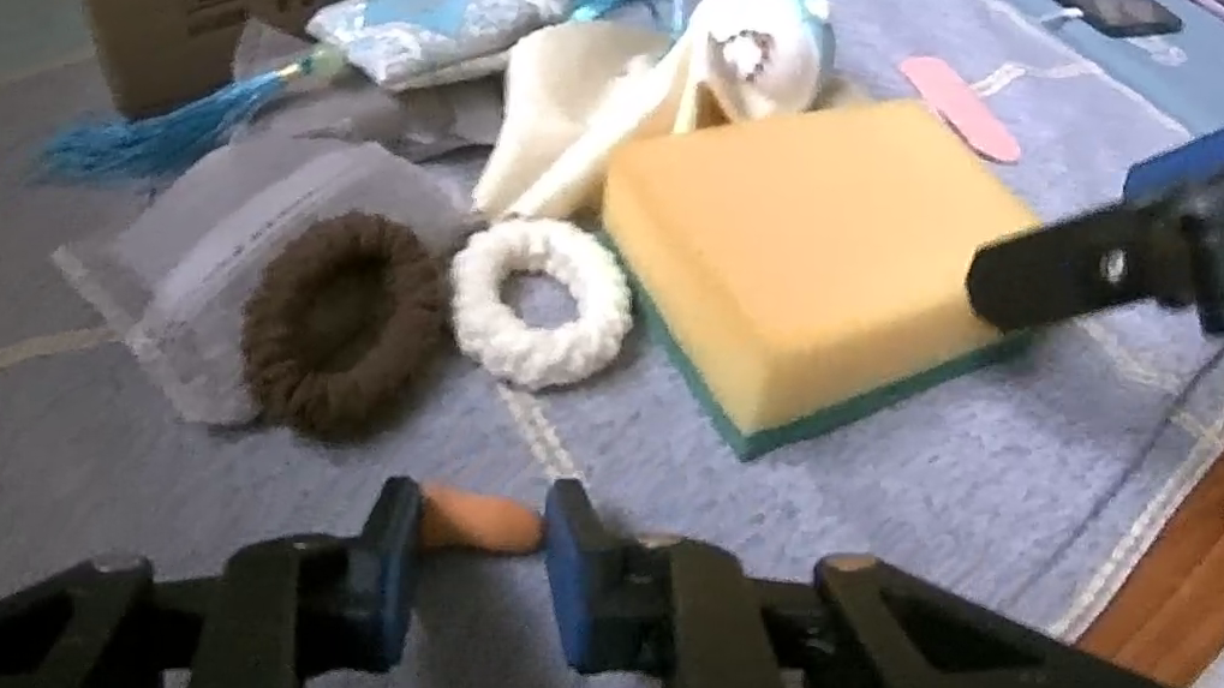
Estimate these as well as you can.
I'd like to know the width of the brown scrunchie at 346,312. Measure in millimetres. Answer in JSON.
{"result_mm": 50}
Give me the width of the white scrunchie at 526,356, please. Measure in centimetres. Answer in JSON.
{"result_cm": 3.9}
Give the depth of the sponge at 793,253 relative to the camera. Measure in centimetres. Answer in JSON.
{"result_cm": 17.7}
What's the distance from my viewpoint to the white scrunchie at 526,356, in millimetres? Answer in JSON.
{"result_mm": 186}
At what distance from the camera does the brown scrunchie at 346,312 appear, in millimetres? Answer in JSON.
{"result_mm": 188}
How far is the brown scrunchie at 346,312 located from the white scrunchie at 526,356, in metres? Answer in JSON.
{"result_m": 0.039}
